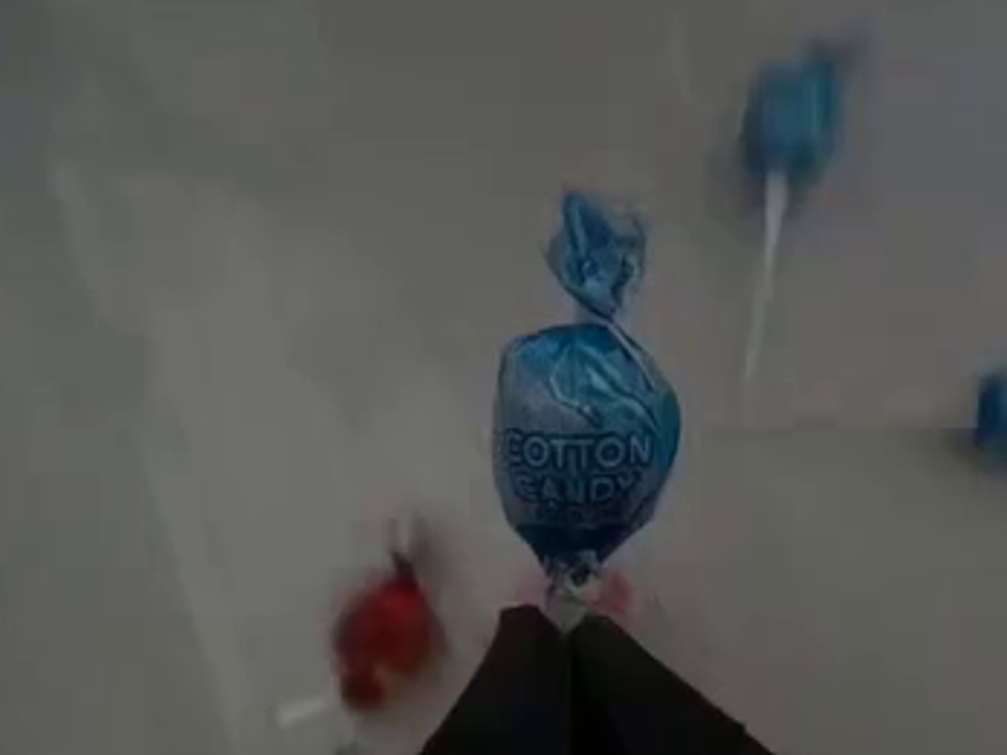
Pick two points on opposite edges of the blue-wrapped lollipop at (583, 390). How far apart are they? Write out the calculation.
Physical size: about 1.9 cm
Opposite edges: (499, 387), (672, 395)
Size in the image = sqrt((672 - 499)^2 + (395 - 387)^2) = 173 px
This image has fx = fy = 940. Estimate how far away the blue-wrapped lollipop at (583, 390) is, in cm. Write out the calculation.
Depth = focal length * physical size / size in the image = 940 * 1.9 / 173 = 10.3 cm
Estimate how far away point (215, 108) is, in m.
0.23
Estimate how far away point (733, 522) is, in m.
0.19
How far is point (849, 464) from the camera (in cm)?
19.0
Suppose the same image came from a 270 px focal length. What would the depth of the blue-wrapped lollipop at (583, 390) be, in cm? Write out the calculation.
Depth = focal length * physical size / size in the image = 270 * 1.9 / 173 = 3.0 cm
